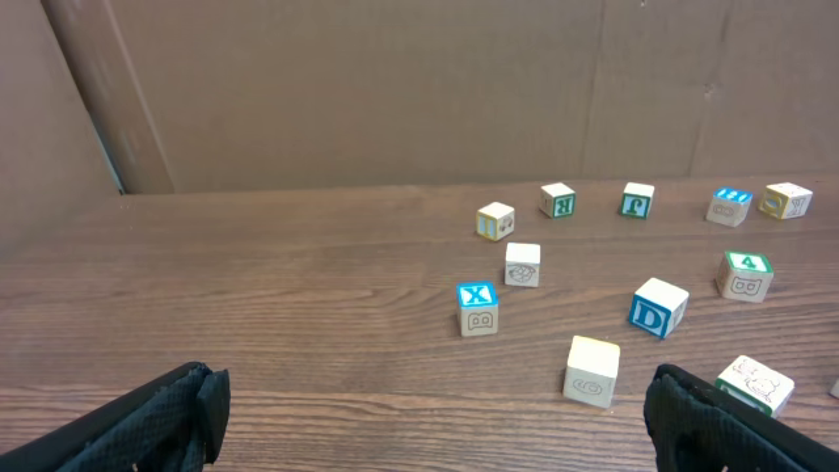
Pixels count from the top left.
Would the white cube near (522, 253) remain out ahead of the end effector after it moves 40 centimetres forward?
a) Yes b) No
b) No
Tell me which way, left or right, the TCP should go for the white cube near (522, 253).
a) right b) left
a) right
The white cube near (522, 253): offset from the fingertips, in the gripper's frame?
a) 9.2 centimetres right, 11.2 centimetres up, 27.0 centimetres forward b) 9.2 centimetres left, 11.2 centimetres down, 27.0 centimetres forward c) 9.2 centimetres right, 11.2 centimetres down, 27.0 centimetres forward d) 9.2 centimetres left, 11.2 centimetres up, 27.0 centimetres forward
c) 9.2 centimetres right, 11.2 centimetres down, 27.0 centimetres forward
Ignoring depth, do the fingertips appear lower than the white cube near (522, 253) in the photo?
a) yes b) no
a) yes
